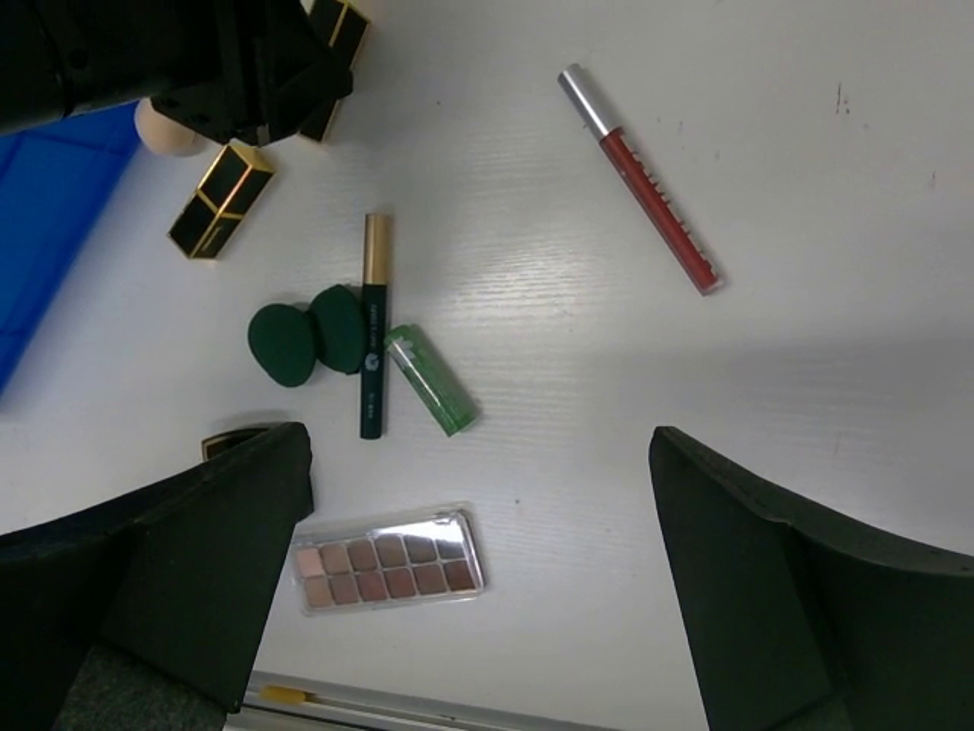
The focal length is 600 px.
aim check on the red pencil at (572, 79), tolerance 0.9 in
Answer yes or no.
no
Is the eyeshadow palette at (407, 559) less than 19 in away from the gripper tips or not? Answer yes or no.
yes
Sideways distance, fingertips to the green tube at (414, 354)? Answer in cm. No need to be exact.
It's 4 cm left.
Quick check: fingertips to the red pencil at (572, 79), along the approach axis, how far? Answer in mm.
About 215 mm.
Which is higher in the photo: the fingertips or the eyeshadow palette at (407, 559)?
In the photo, the fingertips appear higher than the eyeshadow palette at (407, 559).
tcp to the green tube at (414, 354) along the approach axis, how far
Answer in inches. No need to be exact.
5 in.
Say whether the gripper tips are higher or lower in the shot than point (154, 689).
In the shot, the gripper tips appear higher than point (154, 689).
